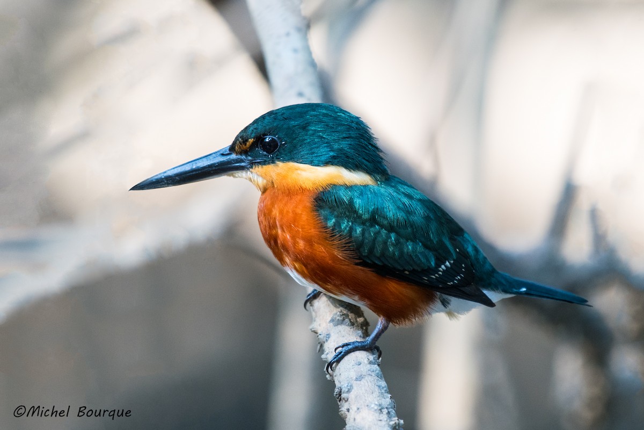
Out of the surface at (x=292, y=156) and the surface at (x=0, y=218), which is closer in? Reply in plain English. Looking at the surface at (x=292, y=156) and the surface at (x=0, y=218), what sits nearer the lens is the surface at (x=292, y=156).
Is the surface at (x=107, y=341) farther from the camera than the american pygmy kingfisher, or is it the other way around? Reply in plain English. Comparing how far the surface at (x=107, y=341) and the american pygmy kingfisher are from the camera, the farther is the surface at (x=107, y=341).
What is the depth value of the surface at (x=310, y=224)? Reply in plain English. The estimated depth of the surface at (x=310, y=224) from the camera is 174 millimetres.
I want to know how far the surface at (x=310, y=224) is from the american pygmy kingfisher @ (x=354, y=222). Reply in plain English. The Euclidean distance from the surface at (x=310, y=224) to the american pygmy kingfisher @ (x=354, y=222) measures 10 millimetres.
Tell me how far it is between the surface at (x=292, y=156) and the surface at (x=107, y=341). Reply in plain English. A string stretched from the surface at (x=292, y=156) to the surface at (x=107, y=341) would measure 106 millimetres.
